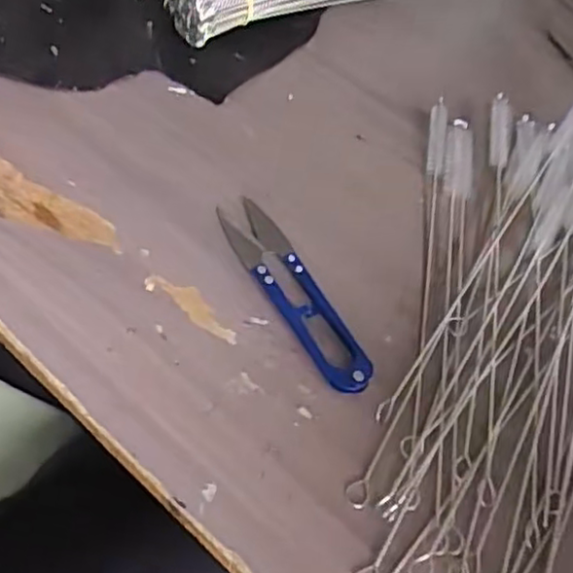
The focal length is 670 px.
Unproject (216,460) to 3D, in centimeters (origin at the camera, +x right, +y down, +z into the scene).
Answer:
(-3.0, 7.4, 28.0)

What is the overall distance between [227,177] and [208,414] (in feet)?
0.457

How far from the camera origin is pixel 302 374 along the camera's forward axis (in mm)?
310

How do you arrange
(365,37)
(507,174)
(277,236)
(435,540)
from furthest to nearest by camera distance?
1. (365,37)
2. (507,174)
3. (277,236)
4. (435,540)

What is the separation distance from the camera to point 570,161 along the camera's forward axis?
0.391 metres

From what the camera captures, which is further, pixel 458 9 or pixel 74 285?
pixel 458 9

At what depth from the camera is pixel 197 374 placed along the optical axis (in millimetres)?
304

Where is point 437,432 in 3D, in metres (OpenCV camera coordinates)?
(0.064, 0.063, 0.295)

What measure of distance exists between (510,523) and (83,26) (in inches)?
14.42

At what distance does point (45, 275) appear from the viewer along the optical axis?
1.042 feet

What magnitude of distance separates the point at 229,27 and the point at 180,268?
0.175 m

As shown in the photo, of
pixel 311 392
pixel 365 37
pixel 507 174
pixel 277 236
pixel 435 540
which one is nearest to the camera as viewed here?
pixel 435 540

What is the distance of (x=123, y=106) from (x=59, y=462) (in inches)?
9.17

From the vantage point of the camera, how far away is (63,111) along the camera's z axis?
1.252 feet

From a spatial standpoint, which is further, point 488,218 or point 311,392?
point 488,218

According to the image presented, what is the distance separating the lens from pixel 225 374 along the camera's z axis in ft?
1.001

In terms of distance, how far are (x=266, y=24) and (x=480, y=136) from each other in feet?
0.493

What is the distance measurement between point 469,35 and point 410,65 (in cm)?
6.6

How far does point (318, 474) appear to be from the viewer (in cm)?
28.3

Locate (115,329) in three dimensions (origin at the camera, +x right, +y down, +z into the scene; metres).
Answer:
(-0.080, 0.020, 0.308)

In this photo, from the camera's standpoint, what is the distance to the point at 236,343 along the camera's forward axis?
31.4 cm

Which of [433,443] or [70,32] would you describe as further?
[70,32]

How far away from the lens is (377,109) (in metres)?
0.412
